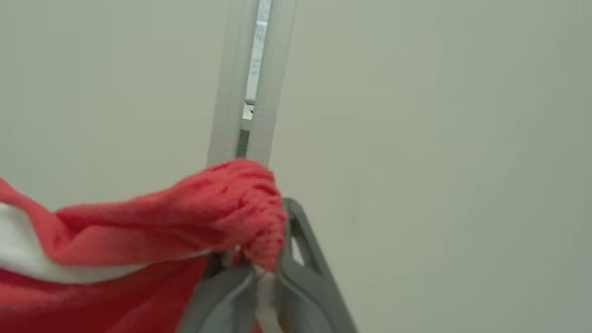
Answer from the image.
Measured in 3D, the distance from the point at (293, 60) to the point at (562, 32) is 0.310 m.
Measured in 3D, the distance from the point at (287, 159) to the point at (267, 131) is 0.045 m.
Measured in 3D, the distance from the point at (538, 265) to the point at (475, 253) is 0.073 m.
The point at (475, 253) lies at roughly 0.537 m from the camera.
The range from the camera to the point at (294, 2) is 0.537 m.
